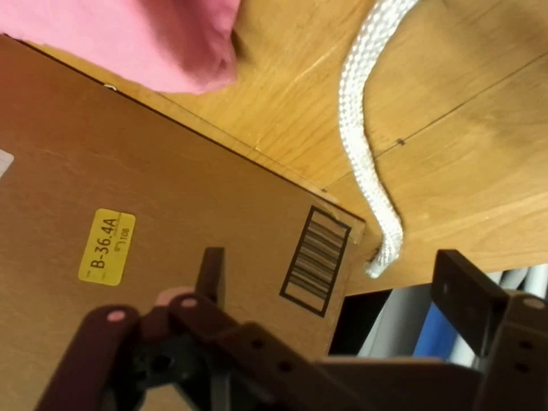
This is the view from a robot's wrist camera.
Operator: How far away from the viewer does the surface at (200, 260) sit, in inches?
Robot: Estimated at 11.2 in.
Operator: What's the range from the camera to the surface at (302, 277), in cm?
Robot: It's about 31.1 cm away.
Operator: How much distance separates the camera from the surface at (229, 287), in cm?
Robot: About 28.7 cm from the camera.
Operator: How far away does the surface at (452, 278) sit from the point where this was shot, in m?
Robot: Roughly 0.154 m from the viewpoint.
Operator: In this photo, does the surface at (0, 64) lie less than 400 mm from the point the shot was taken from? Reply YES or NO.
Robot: YES.
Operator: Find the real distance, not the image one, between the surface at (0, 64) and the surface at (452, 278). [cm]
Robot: Best guess: 30.7 cm.
